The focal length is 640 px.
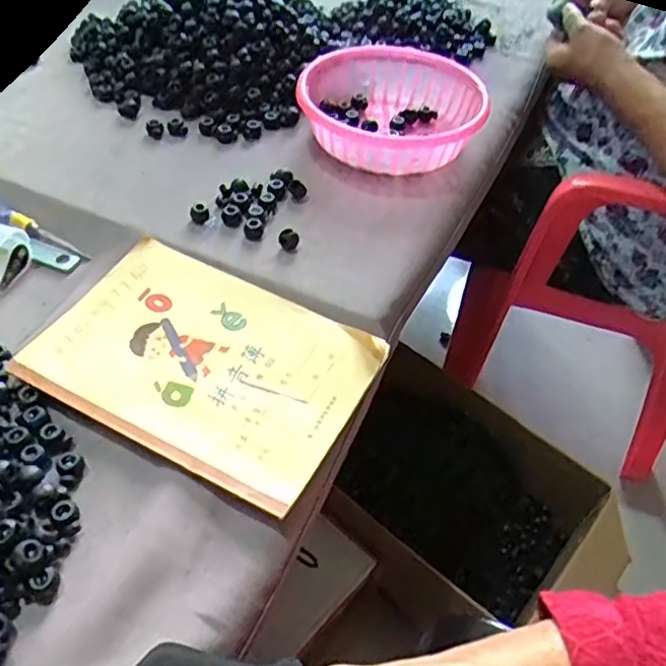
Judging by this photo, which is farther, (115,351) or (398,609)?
(398,609)

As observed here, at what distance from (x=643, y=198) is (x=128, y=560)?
0.561m

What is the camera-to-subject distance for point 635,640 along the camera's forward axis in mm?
302

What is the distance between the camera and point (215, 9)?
0.657m

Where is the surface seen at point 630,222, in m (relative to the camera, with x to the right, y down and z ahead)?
(0.320, -0.118, 0.692)

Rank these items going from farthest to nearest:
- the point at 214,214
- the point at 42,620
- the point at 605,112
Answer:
the point at 605,112 → the point at 214,214 → the point at 42,620

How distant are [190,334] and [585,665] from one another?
303mm

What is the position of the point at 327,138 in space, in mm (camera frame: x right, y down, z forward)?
(-5, -171, 566)

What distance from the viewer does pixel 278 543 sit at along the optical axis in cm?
36.1

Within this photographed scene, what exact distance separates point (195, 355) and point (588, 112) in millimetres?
568

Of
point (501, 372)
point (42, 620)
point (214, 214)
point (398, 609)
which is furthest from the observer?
point (501, 372)

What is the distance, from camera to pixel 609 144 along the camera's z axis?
68.6 cm

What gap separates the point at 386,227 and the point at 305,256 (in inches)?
3.04

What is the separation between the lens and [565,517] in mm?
851

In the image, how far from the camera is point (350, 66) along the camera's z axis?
644 millimetres

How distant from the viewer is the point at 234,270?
486 millimetres

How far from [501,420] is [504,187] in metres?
0.296

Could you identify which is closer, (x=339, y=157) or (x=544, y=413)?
(x=339, y=157)

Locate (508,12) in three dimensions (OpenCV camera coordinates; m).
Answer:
(0.232, -0.424, 0.853)

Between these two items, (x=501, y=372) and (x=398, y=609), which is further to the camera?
(x=501, y=372)

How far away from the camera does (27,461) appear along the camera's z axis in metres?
0.376

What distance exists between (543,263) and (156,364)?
0.516 meters

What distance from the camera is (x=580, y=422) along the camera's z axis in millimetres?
1041
